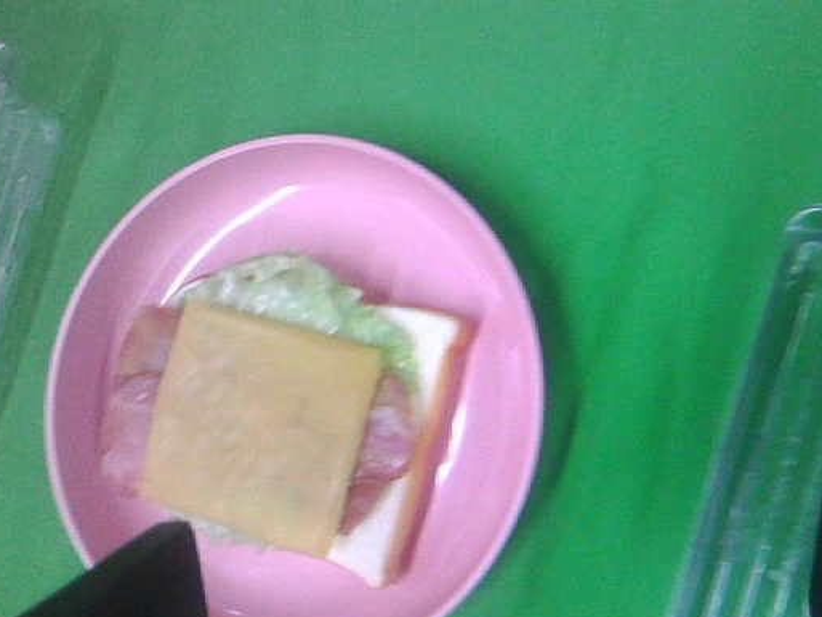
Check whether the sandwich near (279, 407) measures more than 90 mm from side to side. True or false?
true
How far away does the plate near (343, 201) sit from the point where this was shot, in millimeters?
The depth is 343 mm.
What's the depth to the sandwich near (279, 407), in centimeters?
Estimated at 31.2 cm.
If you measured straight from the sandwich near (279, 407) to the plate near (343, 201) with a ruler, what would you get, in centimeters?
Roughly 9.4 cm in a straight line.
